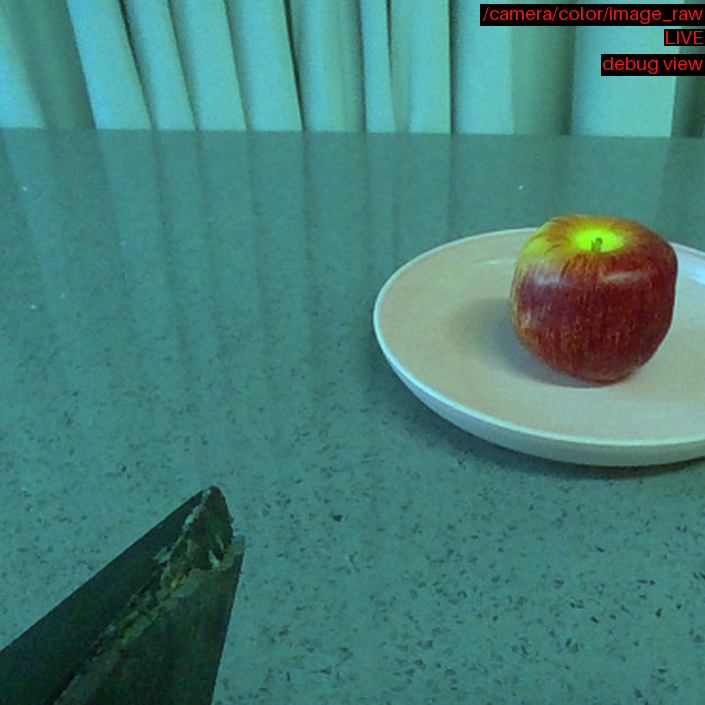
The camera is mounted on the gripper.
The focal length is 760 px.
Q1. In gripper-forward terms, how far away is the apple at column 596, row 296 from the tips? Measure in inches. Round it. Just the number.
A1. 7

